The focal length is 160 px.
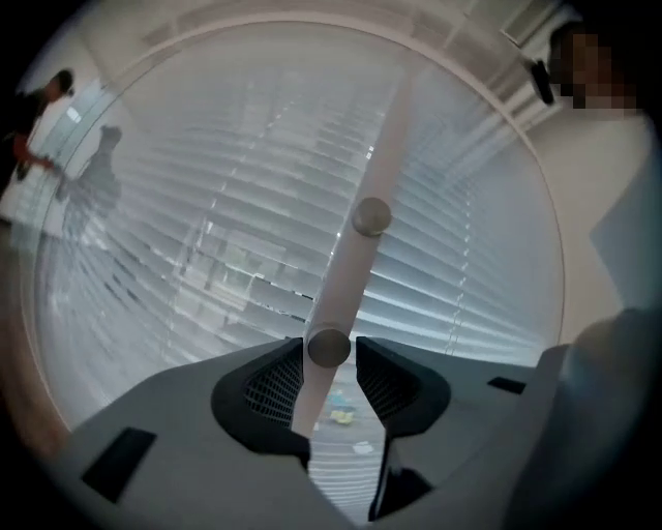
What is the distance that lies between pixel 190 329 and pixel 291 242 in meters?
0.137

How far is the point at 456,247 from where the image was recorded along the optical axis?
178 millimetres

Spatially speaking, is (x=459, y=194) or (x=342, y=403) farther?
(x=459, y=194)

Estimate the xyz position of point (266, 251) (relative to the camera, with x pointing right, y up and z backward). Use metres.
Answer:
(-0.061, 0.013, -0.139)

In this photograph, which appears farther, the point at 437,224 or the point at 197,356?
the point at 437,224

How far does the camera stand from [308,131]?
15.2cm

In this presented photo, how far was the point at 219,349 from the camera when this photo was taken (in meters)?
0.124

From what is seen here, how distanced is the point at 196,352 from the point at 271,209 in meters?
0.167

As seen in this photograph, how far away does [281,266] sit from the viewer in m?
0.140

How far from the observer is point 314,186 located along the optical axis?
14.8 centimetres

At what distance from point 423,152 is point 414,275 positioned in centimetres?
18.7

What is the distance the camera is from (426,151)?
18.6 centimetres

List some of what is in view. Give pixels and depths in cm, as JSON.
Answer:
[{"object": "blinds", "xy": [206, 216], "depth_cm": 12.9}, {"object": "round grey knob", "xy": [328, 350], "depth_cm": 9.5}]

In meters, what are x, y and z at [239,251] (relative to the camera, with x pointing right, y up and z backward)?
(-0.088, 0.013, -0.136)

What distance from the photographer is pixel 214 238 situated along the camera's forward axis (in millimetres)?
132

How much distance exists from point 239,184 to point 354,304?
159 mm

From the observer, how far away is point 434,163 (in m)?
0.186

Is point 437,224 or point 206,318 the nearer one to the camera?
point 206,318
